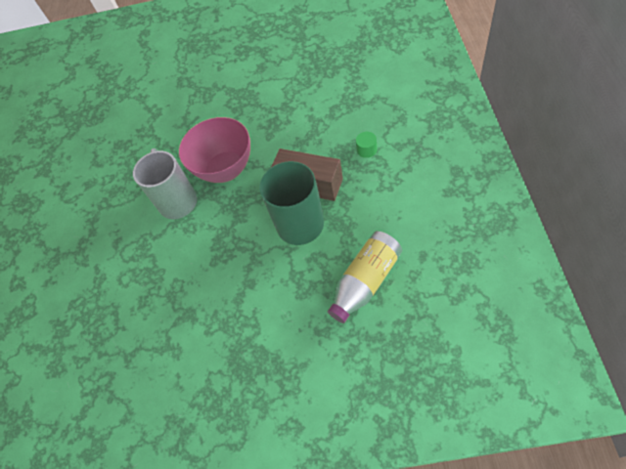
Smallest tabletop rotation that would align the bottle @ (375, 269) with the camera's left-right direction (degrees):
55
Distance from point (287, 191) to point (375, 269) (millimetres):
202
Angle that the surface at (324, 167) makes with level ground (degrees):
0
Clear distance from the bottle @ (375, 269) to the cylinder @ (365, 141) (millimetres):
171
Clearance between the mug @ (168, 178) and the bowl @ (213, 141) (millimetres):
8
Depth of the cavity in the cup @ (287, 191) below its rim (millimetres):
113
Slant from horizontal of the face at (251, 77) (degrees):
0
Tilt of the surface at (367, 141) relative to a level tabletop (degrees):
1
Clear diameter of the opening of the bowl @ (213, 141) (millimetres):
122
